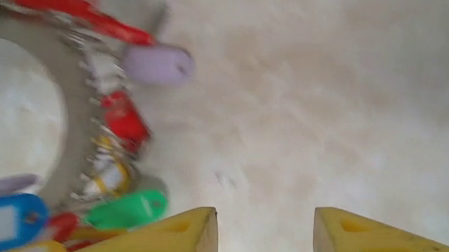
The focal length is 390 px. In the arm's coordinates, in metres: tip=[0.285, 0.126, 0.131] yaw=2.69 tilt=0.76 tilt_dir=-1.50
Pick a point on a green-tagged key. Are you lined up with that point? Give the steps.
Green-tagged key: at (139, 208)
Going straight down, the gripper lands at: (363, 188)
Error right in the image ≈ -0.124 m
Error up in the image ≈ -0.015 m
Image right, in the arm's axes = (cos(yaw), sin(yaw)) = (cos(2.69), sin(2.69)) = (-0.900, 0.436)
Image up, in the arm's axes = (-sin(yaw), cos(yaw)) = (-0.436, -0.900)
Move = error right × image right + error up × image up = -0.124 × (-0.900, 0.436) + (-0.015) × (-0.436, -0.900) = (0.118, -0.041) m
Goal = tip + move = (0.285, 0.126) + (0.118, -0.041) = (0.403, 0.085) m
Distance to move = √(0.118² + (-0.041)²) = 0.125 m
Lined up (within 0.02 m)? 0.125 ≥ 0.02, so no
